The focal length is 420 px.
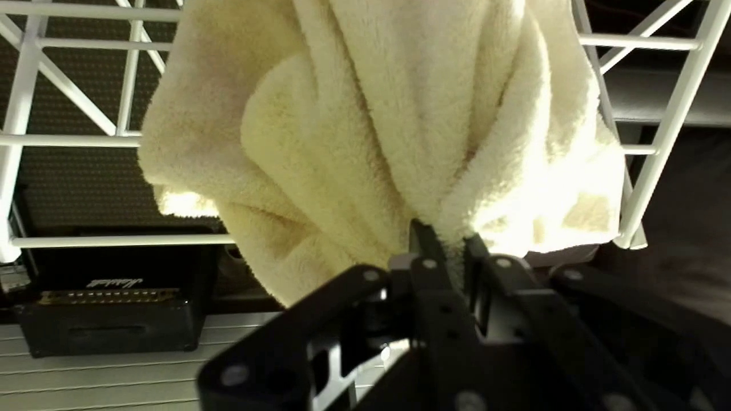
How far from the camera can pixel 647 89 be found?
820 millimetres

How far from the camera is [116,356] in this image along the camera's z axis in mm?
1370

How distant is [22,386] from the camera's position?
4.169ft

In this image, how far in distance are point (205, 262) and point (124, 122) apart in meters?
0.811

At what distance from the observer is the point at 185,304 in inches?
48.27

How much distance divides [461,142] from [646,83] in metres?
0.857

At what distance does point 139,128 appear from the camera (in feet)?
4.379

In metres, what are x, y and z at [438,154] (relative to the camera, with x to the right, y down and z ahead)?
(0.026, -0.019, 0.156)

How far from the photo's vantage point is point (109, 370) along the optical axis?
1.322 m

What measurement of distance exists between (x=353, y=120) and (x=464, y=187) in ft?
0.160

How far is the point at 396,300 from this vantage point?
0.120 metres

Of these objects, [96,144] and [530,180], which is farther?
[96,144]

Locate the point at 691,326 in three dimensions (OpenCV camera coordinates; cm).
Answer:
(7.6, 2.8, 9.9)

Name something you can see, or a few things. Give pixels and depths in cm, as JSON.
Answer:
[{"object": "white drying rack", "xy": [673, 122], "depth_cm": 36.1}]

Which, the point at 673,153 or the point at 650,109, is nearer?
the point at 650,109

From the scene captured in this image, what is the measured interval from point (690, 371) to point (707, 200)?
3.963 ft

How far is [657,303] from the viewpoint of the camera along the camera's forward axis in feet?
0.353

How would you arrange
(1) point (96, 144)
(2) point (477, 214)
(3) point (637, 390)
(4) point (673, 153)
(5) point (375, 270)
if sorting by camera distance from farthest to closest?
(4) point (673, 153) → (1) point (96, 144) → (2) point (477, 214) → (5) point (375, 270) → (3) point (637, 390)
